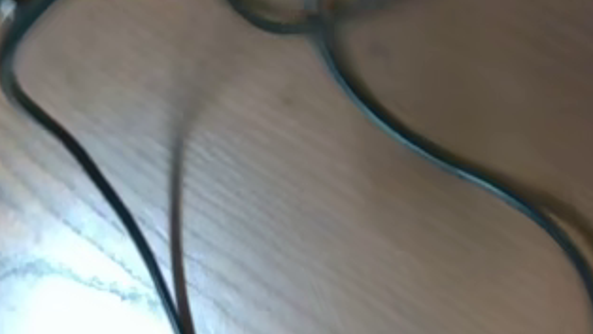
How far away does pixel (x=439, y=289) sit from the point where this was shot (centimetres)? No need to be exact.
23 centimetres or so.
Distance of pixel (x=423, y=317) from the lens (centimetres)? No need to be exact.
Close to 24 centimetres.
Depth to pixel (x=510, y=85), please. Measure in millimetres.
About 232 millimetres from the camera.
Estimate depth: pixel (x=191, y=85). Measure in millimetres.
Approximately 239 millimetres.
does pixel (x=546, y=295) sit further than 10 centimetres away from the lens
Yes
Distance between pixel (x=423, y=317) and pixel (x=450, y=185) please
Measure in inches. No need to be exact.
Just about 2 inches.
